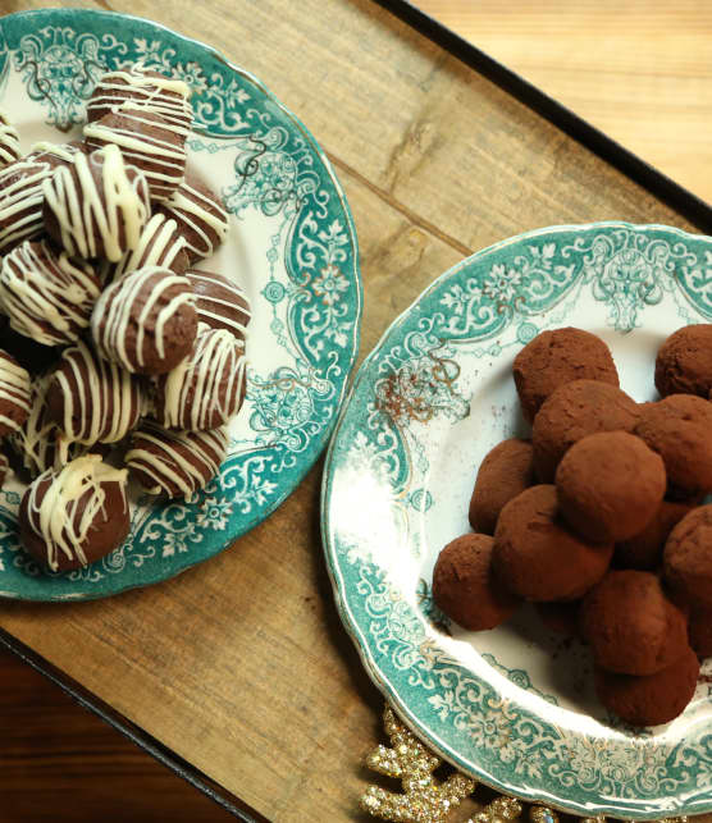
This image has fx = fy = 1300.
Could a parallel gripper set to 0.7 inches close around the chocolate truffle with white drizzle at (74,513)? Nope.
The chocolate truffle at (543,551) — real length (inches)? 1.1 inches.
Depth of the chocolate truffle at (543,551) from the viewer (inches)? 12.6 inches.
